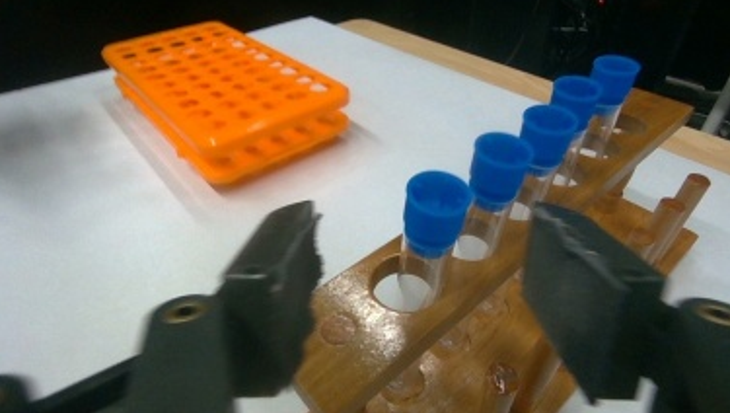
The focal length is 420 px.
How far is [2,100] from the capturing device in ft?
1.450

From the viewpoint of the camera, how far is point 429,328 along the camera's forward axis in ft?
0.394

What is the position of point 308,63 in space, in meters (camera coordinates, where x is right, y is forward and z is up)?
(-0.066, 0.499, 0.167)

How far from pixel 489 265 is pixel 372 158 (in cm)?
21.4

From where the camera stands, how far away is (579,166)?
17.7cm

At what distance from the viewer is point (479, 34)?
1.501 meters

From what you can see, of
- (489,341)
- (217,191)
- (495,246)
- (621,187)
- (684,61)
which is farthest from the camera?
(684,61)

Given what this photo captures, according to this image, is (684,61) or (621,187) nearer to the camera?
(621,187)

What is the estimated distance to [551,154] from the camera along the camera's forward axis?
0.130 m

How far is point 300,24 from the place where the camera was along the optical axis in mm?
608

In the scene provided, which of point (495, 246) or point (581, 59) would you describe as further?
point (581, 59)

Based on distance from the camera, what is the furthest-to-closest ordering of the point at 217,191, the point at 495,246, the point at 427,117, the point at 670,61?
the point at 670,61 > the point at 427,117 > the point at 217,191 > the point at 495,246

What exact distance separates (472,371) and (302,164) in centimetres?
21.0

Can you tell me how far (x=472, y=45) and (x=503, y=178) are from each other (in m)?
1.577

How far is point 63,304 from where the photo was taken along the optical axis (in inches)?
9.37

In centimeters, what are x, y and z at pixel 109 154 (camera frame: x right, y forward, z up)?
(-21.1, 35.6, 4.3)

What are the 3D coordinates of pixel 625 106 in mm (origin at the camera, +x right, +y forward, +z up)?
(136, 216, 52)

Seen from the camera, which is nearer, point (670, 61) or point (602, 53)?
point (670, 61)

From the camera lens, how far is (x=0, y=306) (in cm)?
23.9

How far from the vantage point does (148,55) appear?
40.1 centimetres

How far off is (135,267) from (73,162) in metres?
0.153

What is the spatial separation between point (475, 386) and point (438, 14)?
5.187ft

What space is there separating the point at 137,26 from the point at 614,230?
100.0cm
